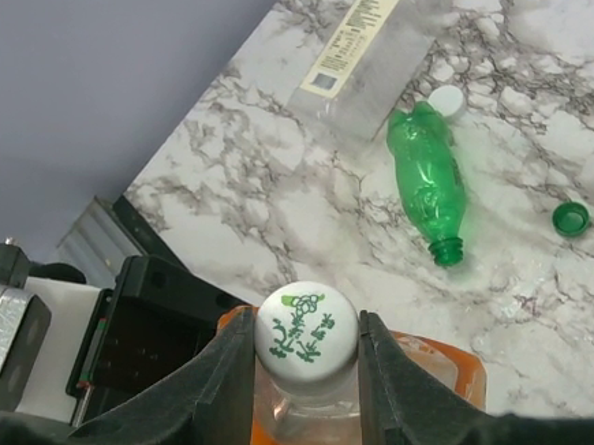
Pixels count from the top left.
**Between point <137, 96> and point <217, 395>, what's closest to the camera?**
The nearer one is point <217, 395>.

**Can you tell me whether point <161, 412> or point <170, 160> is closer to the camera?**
Pretty sure it's point <161, 412>.

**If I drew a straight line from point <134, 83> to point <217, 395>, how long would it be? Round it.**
Close to 0.72 metres.

